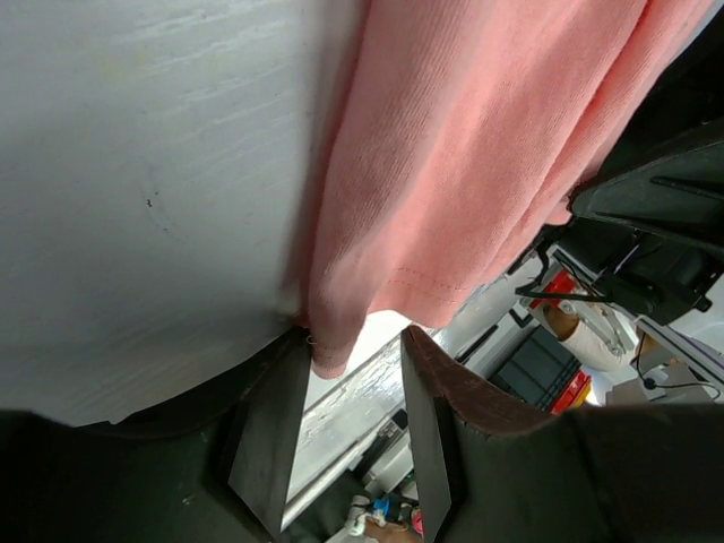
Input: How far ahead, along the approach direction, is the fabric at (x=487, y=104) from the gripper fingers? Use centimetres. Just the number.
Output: 2.3
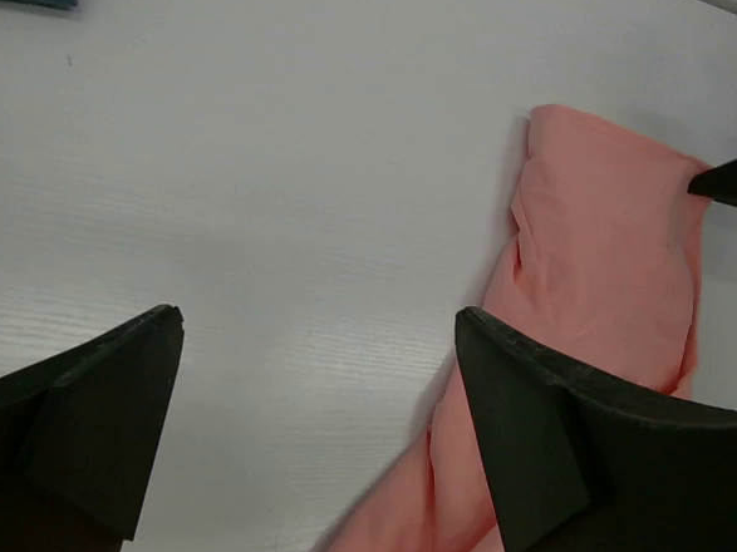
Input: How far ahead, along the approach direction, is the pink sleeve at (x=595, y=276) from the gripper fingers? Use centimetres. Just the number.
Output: 13.0
